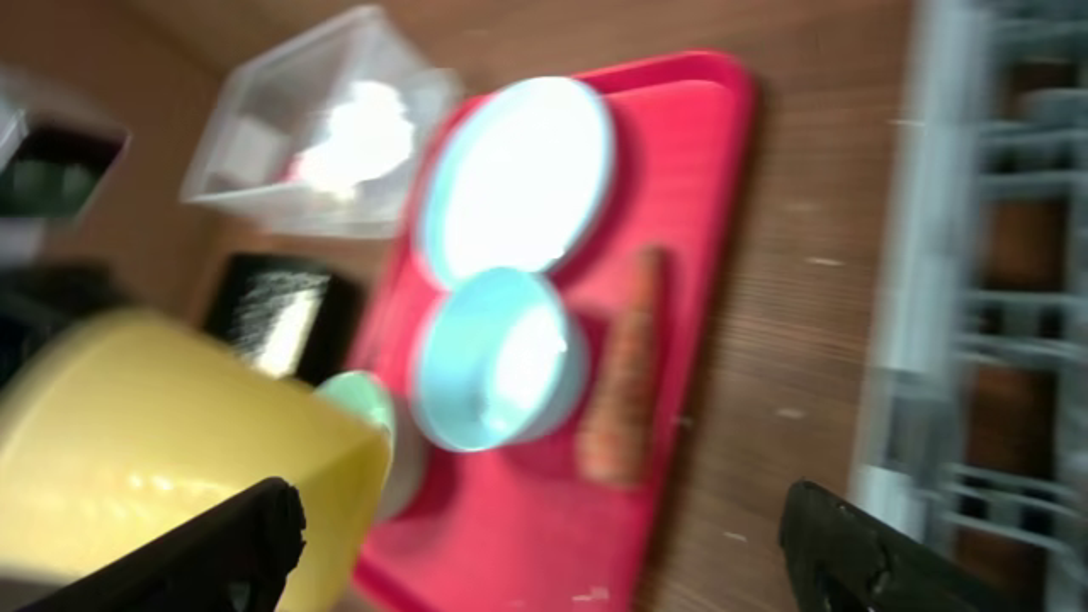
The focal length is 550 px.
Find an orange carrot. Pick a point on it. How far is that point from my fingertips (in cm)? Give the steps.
Where the fingertips would meet: pixel (537, 507), depth ≈ 9.5 cm
Orange carrot: pixel (621, 368), depth ≈ 30.3 cm
Ahead = object depth - fingertip depth = 30.3 - 9.5 = 20.8 cm
Right of the fingertips ≈ 4.6 cm
Down from the fingertips ≈ 0.0 cm
Distance = √(ahead² + right² + down²) = √(20.8² + 4.6² + 0.0²) = 21.3 cm
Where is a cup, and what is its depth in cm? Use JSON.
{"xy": [170, 459], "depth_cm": 15.7}
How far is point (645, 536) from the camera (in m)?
0.28
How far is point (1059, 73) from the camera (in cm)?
24.0
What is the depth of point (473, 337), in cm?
39.1
